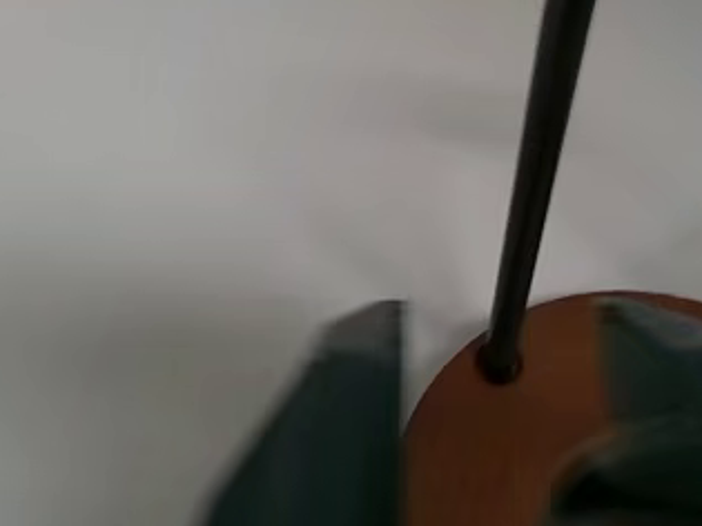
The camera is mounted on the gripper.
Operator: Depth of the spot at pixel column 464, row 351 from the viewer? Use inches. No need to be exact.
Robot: About 7 inches.
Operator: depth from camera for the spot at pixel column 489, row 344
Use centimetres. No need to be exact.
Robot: About 17 centimetres.
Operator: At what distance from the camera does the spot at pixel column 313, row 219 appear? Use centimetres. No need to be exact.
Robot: About 22 centimetres.
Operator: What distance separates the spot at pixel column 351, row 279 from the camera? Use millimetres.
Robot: About 206 millimetres.
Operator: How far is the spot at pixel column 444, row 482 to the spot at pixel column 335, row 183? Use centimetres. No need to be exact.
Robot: About 8 centimetres.
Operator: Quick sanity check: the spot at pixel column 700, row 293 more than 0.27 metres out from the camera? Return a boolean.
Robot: False
